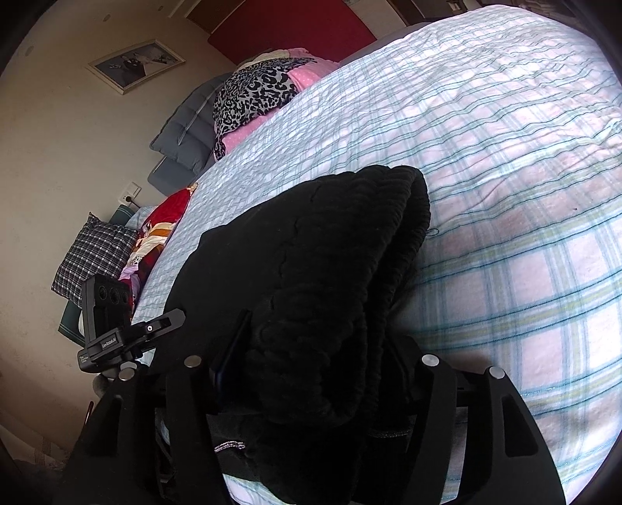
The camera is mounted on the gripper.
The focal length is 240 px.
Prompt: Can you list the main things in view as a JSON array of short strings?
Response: ["black folded fabric", "plaid bed sheet", "black gripper", "dark checked pillow", "leopard print fabric", "pink fabric", "framed picture", "wall outlet"]

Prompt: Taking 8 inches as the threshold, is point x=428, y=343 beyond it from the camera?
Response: No

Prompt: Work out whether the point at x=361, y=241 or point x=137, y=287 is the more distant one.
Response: Point x=137, y=287

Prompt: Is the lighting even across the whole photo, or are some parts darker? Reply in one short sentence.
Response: The lighting is uneven, with the lower left corner much darker than the bright sheet on the right.

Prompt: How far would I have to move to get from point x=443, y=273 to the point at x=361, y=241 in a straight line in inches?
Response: 1.8 inches

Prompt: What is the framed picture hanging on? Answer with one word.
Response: Wall

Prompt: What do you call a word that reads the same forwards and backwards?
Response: A palindrome

